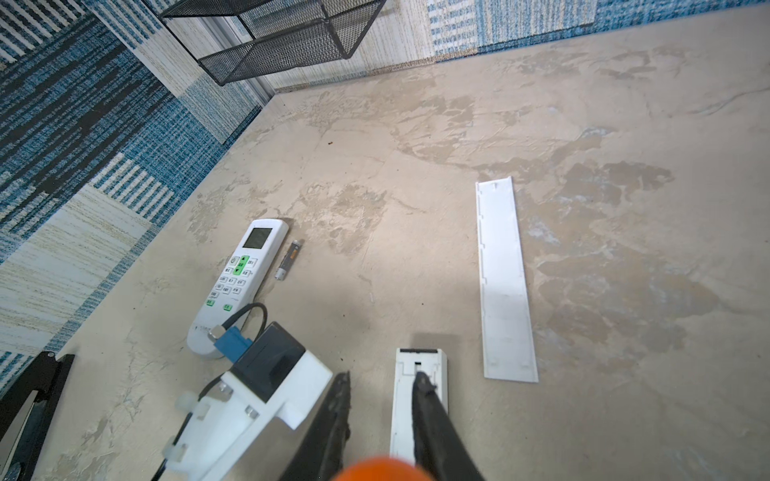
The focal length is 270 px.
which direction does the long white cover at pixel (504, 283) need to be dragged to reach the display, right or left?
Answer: left
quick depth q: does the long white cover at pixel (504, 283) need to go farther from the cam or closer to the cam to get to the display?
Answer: farther
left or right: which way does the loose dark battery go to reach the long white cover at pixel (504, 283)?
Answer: right
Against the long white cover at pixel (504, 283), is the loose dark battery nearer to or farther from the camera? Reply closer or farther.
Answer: farther
